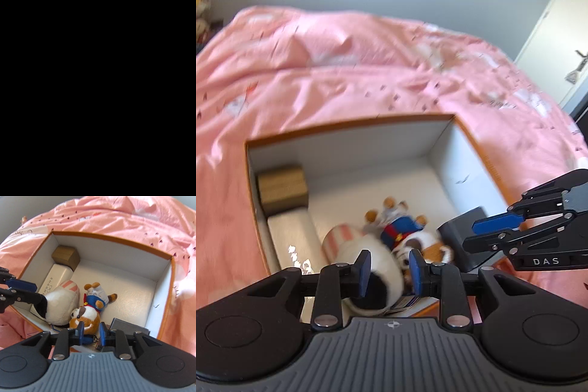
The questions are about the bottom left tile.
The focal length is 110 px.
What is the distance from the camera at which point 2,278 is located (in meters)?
0.130

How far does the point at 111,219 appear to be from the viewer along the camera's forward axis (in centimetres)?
36.7

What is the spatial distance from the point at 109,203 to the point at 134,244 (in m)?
0.419

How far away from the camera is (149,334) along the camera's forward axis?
0.183 metres

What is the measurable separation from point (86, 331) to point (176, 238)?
42.4cm

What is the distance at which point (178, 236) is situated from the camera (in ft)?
0.971

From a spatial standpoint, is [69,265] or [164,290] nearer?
[164,290]

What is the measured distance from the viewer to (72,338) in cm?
8.8

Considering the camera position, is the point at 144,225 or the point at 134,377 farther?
the point at 144,225

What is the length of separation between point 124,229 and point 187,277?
25.6cm

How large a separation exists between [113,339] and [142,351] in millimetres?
32

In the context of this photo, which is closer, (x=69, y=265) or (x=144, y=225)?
(x=69, y=265)

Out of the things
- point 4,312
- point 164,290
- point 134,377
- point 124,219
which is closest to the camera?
point 134,377

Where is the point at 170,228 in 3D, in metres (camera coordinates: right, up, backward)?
(0.288, 0.260, -0.317)

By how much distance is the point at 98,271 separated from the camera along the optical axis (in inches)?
12.17

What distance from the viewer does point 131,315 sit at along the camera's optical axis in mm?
255

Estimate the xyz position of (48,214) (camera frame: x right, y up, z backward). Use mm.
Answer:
(-245, 415, -432)

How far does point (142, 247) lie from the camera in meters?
0.196

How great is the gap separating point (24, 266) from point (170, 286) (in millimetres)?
296

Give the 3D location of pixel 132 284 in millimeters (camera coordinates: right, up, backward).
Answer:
(89, 25, -282)

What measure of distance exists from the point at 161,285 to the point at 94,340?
18.5 cm

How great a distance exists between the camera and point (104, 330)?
10.4cm

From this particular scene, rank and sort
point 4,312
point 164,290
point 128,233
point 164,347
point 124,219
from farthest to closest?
1. point 124,219
2. point 128,233
3. point 4,312
4. point 164,290
5. point 164,347
